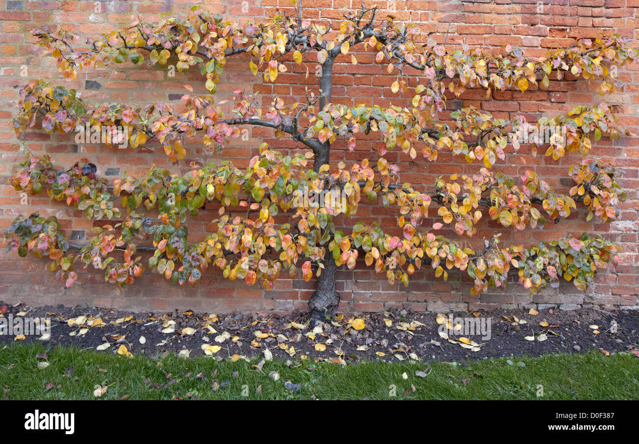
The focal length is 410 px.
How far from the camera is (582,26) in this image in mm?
3127

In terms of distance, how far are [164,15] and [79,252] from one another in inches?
74.5

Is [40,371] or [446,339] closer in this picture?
[40,371]

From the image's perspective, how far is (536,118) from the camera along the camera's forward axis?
10.4ft

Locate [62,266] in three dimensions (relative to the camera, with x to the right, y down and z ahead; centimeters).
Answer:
(-189, 33, 301)

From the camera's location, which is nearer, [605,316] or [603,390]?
[603,390]

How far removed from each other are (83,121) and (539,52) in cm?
344

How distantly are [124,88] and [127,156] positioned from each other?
511 mm

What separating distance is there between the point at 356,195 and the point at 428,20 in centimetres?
151

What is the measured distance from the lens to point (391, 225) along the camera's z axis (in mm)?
3154

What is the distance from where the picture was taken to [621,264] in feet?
10.7

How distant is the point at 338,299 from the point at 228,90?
1793mm

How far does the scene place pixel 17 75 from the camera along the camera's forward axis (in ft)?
10.1

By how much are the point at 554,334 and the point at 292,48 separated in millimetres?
2779

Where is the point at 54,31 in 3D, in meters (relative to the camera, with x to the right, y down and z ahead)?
(-1.96, -1.41, 3.03)

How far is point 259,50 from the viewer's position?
278cm

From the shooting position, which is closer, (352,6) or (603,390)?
(603,390)

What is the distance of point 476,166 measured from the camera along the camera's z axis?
3.17 metres

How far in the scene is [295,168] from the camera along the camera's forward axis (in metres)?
3.07

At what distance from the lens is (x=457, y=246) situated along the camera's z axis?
2924 millimetres

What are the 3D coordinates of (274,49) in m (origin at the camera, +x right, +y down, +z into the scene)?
(-0.29, -1.11, 2.64)
